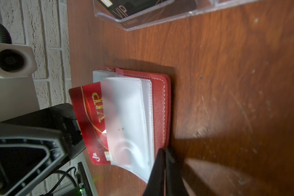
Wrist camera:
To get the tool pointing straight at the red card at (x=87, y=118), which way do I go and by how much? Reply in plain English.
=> Move the gripper 78mm left and 3mm up.
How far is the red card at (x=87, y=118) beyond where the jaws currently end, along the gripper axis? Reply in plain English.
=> 37mm more.
